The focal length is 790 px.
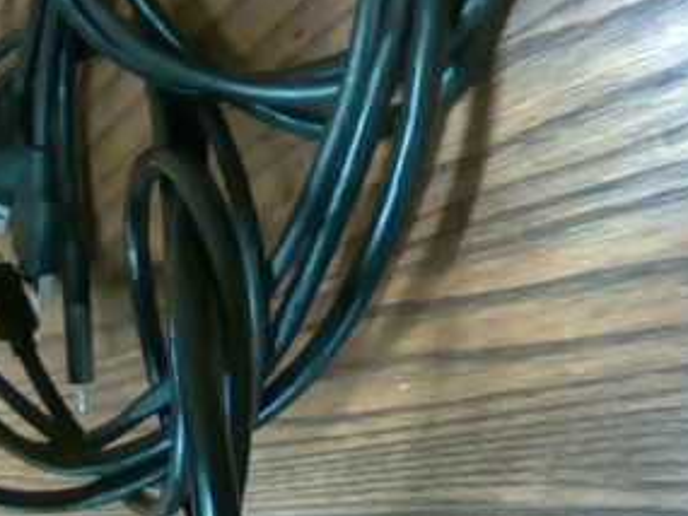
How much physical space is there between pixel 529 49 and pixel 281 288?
52 millimetres

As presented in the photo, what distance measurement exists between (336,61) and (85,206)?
9.2 cm

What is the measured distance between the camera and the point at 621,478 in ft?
0.417

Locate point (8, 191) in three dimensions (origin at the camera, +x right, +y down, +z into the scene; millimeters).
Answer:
(-87, -17, 194)

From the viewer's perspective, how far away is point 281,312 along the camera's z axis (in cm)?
12.9

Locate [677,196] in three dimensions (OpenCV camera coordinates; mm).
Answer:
(44, -8, 112)

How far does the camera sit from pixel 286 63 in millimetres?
145

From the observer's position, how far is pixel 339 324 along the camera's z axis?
135mm

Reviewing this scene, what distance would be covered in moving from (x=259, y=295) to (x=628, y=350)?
0.183ft

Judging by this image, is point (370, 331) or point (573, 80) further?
point (370, 331)

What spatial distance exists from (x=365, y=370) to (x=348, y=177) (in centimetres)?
4.7

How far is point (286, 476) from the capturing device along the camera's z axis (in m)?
0.175

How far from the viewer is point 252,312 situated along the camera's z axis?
12.0 centimetres

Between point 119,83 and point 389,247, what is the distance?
85 mm

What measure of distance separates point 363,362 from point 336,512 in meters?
0.039

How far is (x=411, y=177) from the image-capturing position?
0.391 ft

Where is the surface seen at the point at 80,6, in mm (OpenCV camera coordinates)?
(-49, -47, 143)

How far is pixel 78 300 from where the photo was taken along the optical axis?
195 mm

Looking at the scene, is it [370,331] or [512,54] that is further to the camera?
[370,331]

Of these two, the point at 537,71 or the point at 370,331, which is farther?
the point at 370,331

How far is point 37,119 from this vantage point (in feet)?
0.587
